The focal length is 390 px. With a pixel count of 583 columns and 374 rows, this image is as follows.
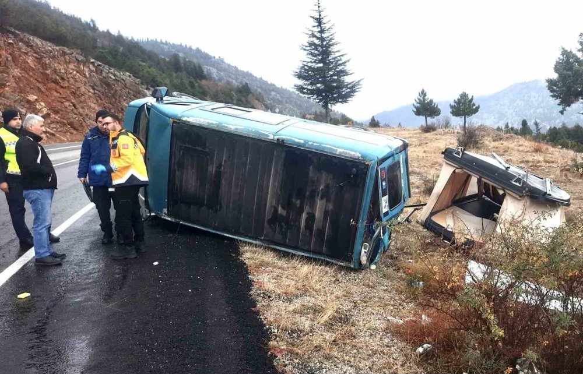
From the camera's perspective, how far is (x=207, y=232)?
563 cm

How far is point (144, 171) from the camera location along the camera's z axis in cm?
459

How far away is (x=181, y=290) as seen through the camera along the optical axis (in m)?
4.07

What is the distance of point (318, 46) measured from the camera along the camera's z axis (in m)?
35.6

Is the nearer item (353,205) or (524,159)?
(353,205)

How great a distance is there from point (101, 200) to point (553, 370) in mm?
4800

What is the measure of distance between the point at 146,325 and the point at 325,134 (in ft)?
10.1

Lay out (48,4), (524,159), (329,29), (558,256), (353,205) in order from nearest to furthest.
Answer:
(558,256), (353,205), (524,159), (329,29), (48,4)

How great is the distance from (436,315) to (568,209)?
644cm

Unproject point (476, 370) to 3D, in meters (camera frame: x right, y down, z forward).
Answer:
(1.40, 1.39, 2.94)

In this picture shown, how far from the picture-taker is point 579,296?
2.84 metres

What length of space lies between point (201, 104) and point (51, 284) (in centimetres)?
318

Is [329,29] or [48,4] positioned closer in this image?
[329,29]

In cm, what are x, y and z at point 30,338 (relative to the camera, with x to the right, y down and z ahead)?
(-211, 123, 314)

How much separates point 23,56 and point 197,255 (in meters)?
21.8

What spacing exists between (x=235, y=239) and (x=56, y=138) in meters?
17.9

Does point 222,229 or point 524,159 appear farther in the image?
point 524,159

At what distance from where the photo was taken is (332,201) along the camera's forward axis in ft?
15.7

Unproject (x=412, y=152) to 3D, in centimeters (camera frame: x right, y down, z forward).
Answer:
(551, -158, 1767)

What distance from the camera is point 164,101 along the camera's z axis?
5781mm

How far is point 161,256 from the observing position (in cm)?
487

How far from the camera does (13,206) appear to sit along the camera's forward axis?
4.70 meters

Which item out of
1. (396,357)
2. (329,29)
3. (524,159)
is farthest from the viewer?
(329,29)
